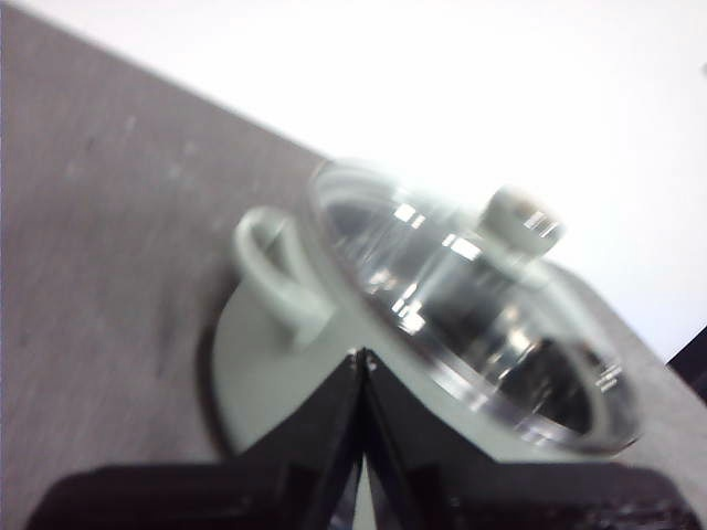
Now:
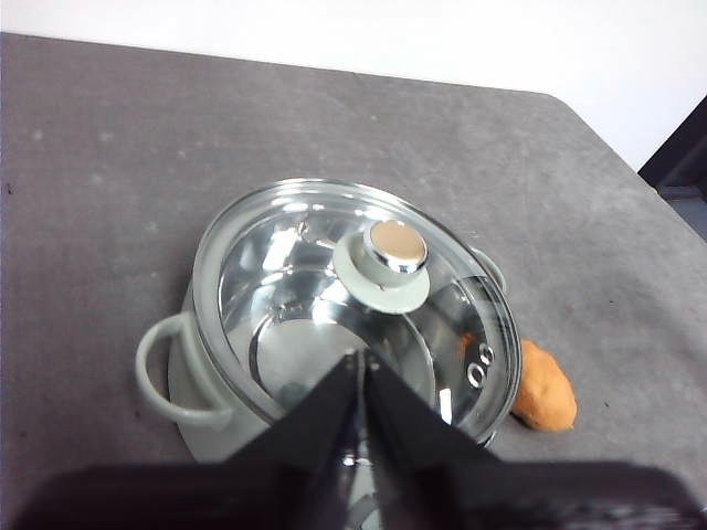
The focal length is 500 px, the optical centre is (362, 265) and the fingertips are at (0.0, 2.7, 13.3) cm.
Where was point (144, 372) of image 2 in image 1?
[244, 244]
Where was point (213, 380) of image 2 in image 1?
[320, 269]
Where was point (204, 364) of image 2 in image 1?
[310, 256]
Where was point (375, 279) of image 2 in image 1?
[507, 236]
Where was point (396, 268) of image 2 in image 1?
[530, 227]
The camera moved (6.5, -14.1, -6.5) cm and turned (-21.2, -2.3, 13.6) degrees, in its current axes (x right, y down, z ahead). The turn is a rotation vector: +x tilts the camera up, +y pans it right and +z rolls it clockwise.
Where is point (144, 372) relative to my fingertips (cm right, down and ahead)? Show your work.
Match in image 1: (244, 244)
Lens distortion: small
Corrected for the turn = (244, 244) rotated by (21.2, 2.3, -13.6) degrees = (232, 79)
Parallax in y = 79 - 372 = -293 px
Pixels from centre = 79 - 265 = -186 px
Depth = (focal length * move down - pixels from centre * move ahead) / parallax = (500 * (-14.1) - (-186) * (-6.5)) / (-293) = (-7050 - 1209) / (-293) = -8259 / (-293) = 28.2 cm
Right of the camera = (x - centre x) * depth / focal length = (144 - 362) * 28.2 / 500 = -12.3 cm
Down from the camera = (y - centre y) * depth / focal length = (372 - 265) * 28.2 / 500 = 6.0 cm
From the fingertips = (right, down, depth) - fingertips = (-12.3, 6.0, 28.2) - (0.0, 2.7, 13.3) = (-12.3, 3.3, 14.9) cm
Between the fingers? no
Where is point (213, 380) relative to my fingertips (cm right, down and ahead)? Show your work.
Match in image 1: (320, 269)
Lens distortion: small
Corrected for the turn = (320, 269) rotated by (21.2, 2.3, -13.6) degrees = (317, 86)
Parallax in y = 86 - 380 = -294 px
Pixels from centre = 86 - 265 = -179 px
Depth = (focal length * move down - pixels from centre * move ahead) / parallax = (500 * (-14.1) - (-179) * (-6.5)) / (-294) = (-7050 - 1163.5) / (-294) = -8213.5 / (-294) = 27.9 cm
Right of the camera = (x - centre x) * depth / focal length = (213 - 362) * 27.9 / 500 = -8.3 cm
Down from the camera = (y - centre y) * depth / focal length = (380 - 265) * 27.9 / 500 = 6.4 cm
From the fingertips = (right, down, depth) - fingertips = (-8.3, 6.4, 27.9) - (0.0, 2.7, 13.3) = (-8.3, 3.7, 14.6) cm
Between the fingers? no
